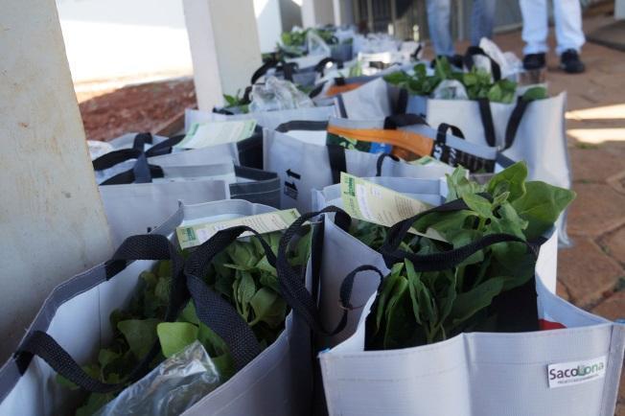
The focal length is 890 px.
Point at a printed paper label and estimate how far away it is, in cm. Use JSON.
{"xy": [251, 221], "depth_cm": 141.6}
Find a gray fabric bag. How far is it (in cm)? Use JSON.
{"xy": [326, 163], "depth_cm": 173.9}
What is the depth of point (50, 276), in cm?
140.0
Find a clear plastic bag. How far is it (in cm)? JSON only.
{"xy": [277, 96], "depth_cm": 220.5}
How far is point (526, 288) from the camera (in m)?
1.226
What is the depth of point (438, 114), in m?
2.113
